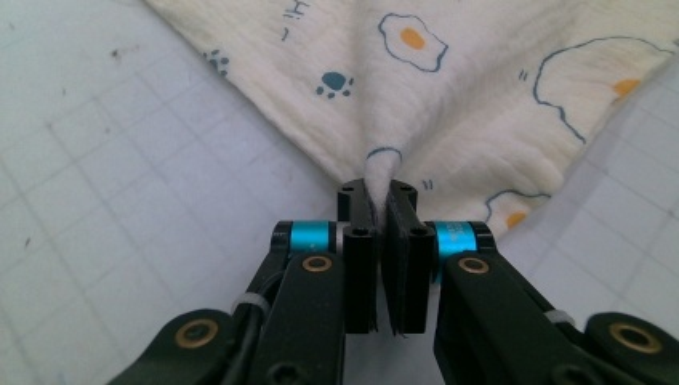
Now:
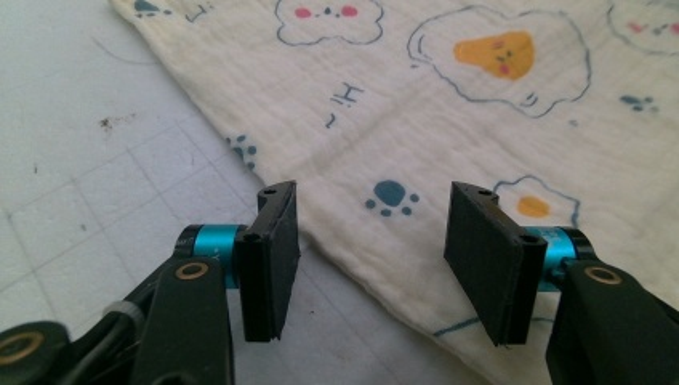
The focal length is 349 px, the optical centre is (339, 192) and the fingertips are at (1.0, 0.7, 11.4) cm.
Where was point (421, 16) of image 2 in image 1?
out of view
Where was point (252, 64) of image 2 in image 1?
out of view
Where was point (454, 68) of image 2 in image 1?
out of view
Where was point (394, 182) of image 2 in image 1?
[337, 73]
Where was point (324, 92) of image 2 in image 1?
[278, 11]
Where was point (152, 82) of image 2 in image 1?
[147, 20]
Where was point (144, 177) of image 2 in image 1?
[152, 92]
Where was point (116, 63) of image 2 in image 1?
[116, 6]
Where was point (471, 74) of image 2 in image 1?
out of view
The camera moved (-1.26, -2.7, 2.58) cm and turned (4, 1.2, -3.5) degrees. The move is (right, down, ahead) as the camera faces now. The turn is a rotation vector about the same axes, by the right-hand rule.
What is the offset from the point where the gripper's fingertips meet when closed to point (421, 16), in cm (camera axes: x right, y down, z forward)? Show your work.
In image 1: out of view, so can't triangulate
Depth by eye: about 17.9 cm
Right of the camera = (x - centre x) * depth / focal length = (421 - 339) * 17.9 / 349 = 4.2 cm
Down from the camera = (y - centre y) * depth / focal length = (16 - 192) * 17.9 / 349 = -9.0 cm
From the fingertips = (right, down, depth) - fingertips = (4.2, -9.0, 17.9) - (1.0, 0.7, 11.4) = (3.2, -9.7, 6.5) cm
Between the fingers? no
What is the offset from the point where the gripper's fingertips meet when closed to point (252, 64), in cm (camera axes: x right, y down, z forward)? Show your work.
In image 1: out of view, so can't triangulate
Depth by eye: about 15.4 cm
Right of the camera = (x - centre x) * depth / focal length = (252 - 339) * 15.4 / 349 = -3.8 cm
Down from the camera = (y - centre y) * depth / focal length = (64 - 192) * 15.4 / 349 = -5.6 cm
From the fingertips = (right, down, depth) - fingertips = (-3.8, -5.6, 15.4) - (1.0, 0.7, 11.4) = (-4.8, -6.3, 4.0) cm
Between the fingers? no
